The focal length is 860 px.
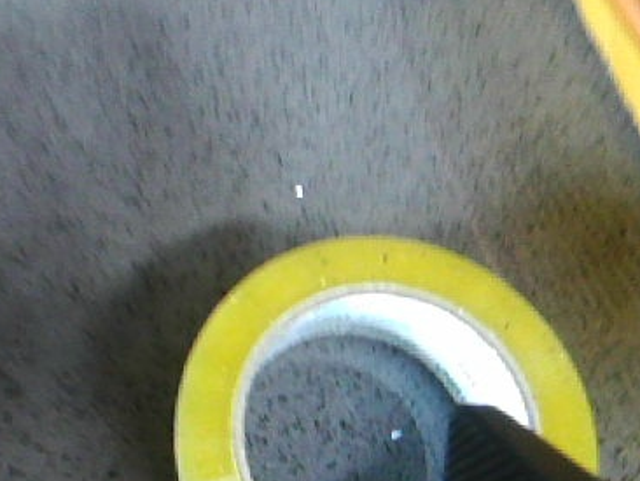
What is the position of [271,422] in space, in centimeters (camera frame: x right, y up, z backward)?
(-1.5, -5.7, -26.8)

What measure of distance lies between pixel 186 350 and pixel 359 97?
0.371ft

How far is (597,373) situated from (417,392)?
0.198ft

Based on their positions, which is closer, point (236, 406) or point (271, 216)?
point (236, 406)

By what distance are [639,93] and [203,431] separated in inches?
7.07

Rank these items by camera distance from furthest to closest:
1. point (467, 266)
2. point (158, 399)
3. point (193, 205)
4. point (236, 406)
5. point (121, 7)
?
1. point (121, 7)
2. point (193, 205)
3. point (158, 399)
4. point (467, 266)
5. point (236, 406)

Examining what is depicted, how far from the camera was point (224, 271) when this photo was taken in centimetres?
29.2

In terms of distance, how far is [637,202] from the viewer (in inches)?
12.10

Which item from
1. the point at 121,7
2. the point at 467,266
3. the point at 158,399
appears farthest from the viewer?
the point at 121,7

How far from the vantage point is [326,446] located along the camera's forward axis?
0.268 meters

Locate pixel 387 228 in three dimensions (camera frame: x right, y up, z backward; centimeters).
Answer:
(2.3, 0.4, -29.9)

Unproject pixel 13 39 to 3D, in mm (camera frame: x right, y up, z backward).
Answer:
(-115, 76, -316)

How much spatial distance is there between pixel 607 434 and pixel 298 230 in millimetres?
120

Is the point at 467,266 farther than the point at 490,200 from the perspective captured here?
No

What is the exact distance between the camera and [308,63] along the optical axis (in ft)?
1.060

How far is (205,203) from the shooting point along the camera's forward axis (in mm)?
301

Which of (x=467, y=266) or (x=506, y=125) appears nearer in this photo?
(x=467, y=266)

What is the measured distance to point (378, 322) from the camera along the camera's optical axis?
0.860 feet

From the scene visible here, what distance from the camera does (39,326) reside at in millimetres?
273

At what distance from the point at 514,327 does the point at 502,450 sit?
14.1 cm

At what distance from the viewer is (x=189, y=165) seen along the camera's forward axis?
305mm

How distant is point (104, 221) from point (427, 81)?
12.8 centimetres

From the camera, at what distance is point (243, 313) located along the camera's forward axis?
227mm
